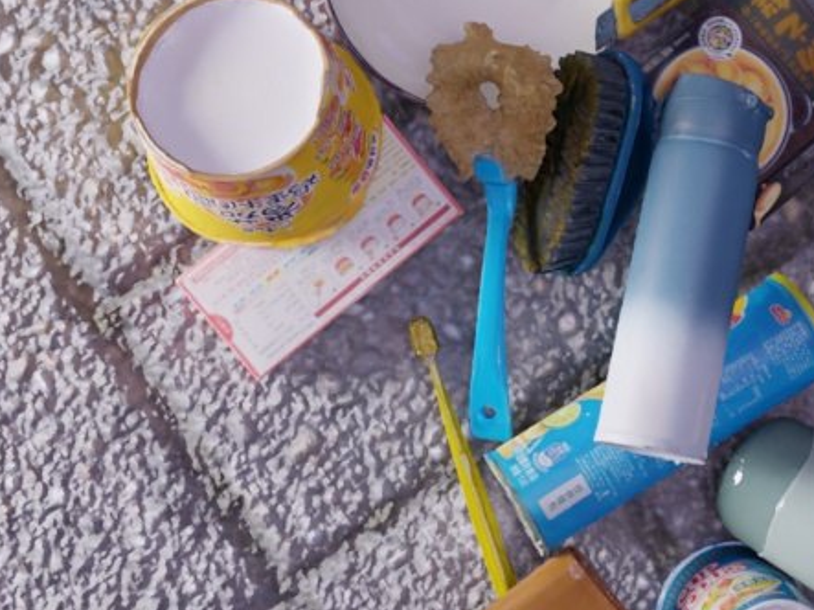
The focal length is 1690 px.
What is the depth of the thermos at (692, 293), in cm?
95.8
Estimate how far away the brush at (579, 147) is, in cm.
100.1
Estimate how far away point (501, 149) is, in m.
0.96
